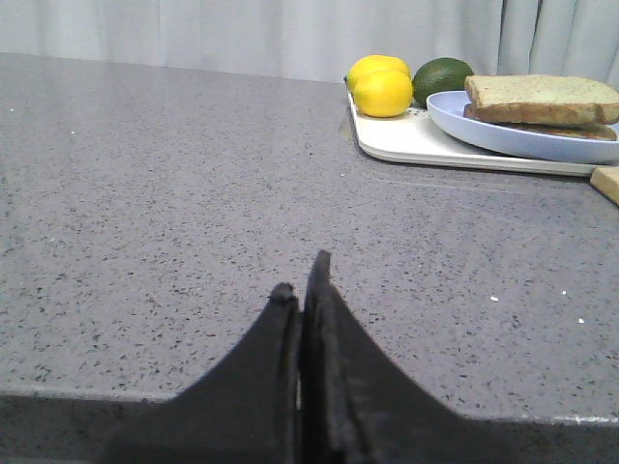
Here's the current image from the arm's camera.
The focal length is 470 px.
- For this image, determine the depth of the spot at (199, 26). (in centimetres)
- 71.9 cm
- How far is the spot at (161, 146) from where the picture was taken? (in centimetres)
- 43.4 cm
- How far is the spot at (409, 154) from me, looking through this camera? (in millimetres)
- 431 mm
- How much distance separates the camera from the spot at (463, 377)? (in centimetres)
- 20.6 cm
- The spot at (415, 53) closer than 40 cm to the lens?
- no
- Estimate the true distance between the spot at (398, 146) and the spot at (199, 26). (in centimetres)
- 41.0 cm
